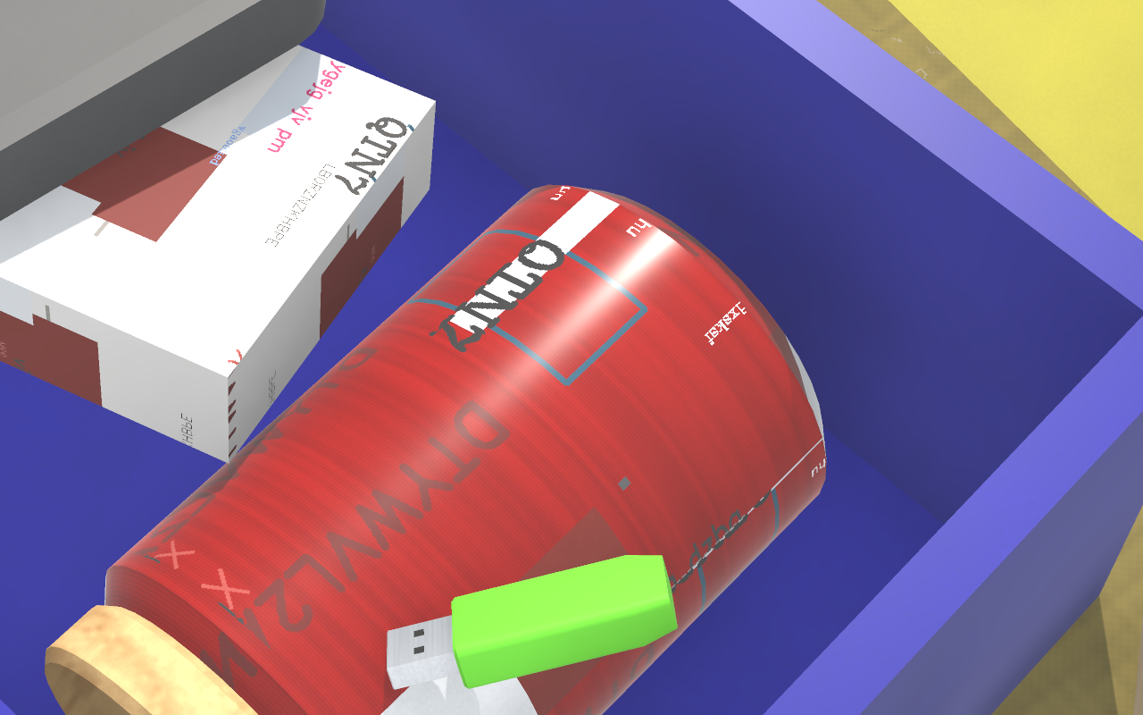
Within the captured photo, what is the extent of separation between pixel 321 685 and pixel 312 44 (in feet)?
0.679

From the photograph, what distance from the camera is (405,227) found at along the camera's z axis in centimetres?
59.3

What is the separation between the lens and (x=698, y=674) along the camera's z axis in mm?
544

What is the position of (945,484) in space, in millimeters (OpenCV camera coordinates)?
(77, 26, 548)

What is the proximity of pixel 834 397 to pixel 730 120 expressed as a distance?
0.249ft

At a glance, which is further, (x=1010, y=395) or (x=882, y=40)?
(x=882, y=40)

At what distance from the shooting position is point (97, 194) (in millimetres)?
499

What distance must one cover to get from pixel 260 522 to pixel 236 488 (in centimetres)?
1.3

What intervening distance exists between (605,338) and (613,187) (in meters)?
0.087

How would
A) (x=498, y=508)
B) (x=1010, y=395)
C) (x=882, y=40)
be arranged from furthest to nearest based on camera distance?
(x=882, y=40)
(x=1010, y=395)
(x=498, y=508)

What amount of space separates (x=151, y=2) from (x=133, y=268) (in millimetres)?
62

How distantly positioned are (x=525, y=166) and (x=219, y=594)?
162 millimetres

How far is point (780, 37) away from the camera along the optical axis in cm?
47.7

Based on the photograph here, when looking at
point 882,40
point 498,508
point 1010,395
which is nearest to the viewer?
point 498,508

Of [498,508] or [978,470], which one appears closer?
[498,508]

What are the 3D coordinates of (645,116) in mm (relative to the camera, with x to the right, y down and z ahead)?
(15, -48, 534)

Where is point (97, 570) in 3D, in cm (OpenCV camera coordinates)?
(-9.8, 4.4, 55.2)

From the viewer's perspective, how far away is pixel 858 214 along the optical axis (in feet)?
1.637

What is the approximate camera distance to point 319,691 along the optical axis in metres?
0.454

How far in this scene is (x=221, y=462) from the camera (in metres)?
0.565

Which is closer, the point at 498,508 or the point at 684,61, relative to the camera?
the point at 498,508

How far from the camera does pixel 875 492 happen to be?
22.22 inches

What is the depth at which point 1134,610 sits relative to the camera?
55.6cm
